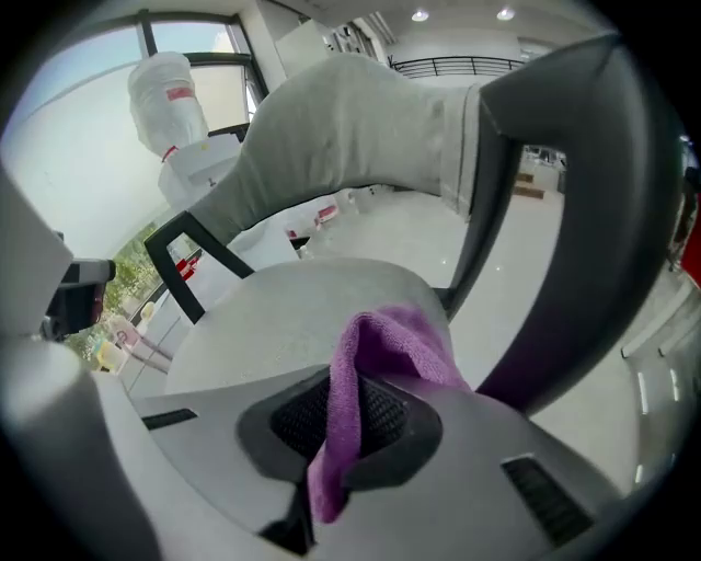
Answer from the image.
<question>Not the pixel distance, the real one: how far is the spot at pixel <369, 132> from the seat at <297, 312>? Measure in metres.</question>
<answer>~0.287 metres</answer>
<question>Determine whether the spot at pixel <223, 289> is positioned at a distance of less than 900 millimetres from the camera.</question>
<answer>Yes.</answer>
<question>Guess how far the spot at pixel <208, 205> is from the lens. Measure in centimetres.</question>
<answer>The depth is 27.4 centimetres.</answer>
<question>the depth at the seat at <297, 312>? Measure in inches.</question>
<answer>That's 8.8 inches.</answer>
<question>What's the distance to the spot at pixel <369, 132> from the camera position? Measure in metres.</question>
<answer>Somewhere near 0.194 metres.</answer>
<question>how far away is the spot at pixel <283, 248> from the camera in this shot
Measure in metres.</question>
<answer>That's 0.801 metres.</answer>
